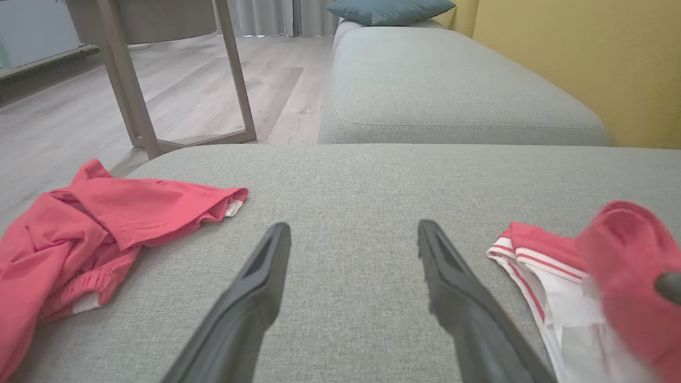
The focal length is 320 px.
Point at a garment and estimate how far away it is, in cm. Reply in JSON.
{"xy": [624, 262], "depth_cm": 15.6}
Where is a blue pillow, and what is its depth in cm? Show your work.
Location: (389, 5)
Endpoints: (327, 6), (455, 6)
Apparent size = 455 − 327 = 128 px
Actual size ≈ 66.2 cm
Depth = focal length × actual size / apparent size = 320 × 66.2 / 128 = 165.5 cm
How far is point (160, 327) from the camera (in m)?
0.203
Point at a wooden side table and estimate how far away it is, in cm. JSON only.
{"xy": [140, 10], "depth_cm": 76.1}
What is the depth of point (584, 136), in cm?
60.1
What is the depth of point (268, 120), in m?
1.488
